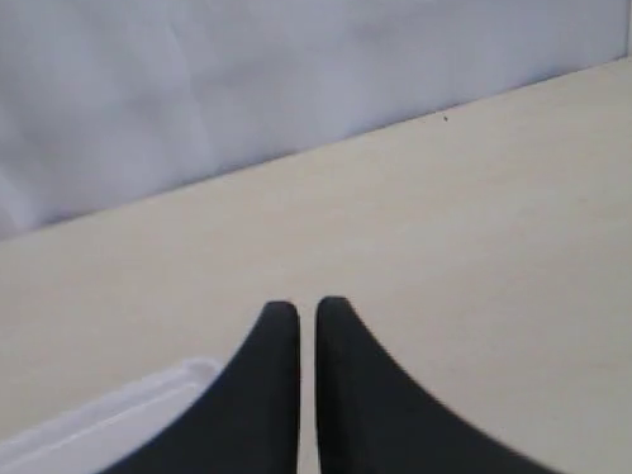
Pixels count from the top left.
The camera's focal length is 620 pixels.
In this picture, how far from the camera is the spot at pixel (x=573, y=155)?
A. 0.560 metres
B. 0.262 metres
A
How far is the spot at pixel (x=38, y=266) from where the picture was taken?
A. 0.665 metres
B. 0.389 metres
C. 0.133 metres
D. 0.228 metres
A
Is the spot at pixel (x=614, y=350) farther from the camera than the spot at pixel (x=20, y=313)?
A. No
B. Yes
A
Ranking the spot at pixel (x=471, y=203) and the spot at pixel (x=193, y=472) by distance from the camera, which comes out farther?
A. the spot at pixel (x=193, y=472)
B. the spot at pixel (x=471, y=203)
B
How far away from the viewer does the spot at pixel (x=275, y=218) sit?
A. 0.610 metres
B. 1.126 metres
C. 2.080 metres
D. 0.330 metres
A
